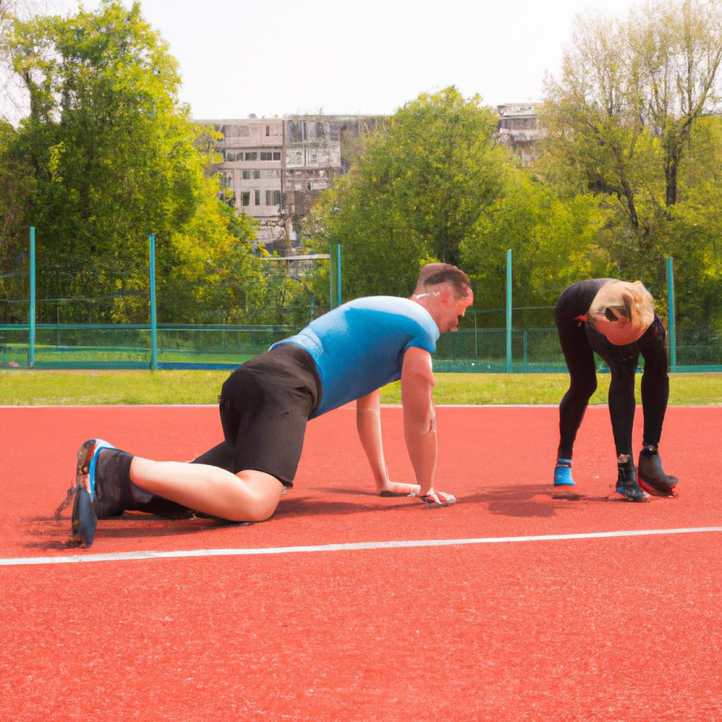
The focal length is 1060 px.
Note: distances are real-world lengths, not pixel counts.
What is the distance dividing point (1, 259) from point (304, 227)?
37.5m

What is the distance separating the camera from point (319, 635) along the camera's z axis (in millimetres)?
3408

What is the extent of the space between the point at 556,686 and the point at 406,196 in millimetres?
47998

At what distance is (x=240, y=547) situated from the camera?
471cm

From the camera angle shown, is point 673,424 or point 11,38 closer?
point 673,424

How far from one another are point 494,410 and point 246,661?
1038 centimetres

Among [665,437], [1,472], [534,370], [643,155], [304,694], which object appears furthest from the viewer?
[643,155]

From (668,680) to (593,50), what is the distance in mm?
40383

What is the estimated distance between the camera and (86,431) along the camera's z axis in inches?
422

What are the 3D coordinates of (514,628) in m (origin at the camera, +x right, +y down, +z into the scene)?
(0.50, 0.88, 3.49)

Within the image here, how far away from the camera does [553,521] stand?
5492 millimetres

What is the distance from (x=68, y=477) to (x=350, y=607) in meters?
4.05

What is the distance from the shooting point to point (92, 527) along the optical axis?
4.62m

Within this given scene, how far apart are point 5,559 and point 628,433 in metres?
3.47

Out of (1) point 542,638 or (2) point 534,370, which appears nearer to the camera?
(1) point 542,638

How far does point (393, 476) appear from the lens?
7438 mm

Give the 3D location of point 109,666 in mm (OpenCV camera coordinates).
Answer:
(-736, 893, 3096)

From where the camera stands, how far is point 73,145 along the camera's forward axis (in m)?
44.5

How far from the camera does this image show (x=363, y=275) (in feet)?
162

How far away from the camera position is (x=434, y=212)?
4978cm

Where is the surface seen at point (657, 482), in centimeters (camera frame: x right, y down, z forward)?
(177, 73, 630)

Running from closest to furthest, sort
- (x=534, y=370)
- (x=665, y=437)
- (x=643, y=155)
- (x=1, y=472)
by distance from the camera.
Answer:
(x=1, y=472) → (x=665, y=437) → (x=534, y=370) → (x=643, y=155)

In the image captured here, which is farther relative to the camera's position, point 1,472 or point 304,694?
point 1,472
